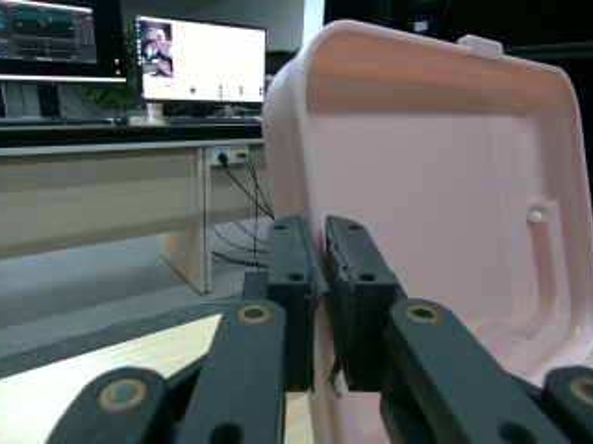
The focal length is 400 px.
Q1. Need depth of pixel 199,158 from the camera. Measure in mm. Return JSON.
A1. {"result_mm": 1542}

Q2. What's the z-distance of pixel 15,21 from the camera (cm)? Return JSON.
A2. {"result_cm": 138.7}

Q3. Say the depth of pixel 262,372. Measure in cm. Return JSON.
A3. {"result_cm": 5.6}

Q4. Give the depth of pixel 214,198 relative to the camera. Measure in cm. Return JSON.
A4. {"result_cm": 163.9}

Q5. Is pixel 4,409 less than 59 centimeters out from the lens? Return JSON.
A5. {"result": true}

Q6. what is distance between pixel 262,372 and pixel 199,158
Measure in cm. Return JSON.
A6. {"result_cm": 155.5}

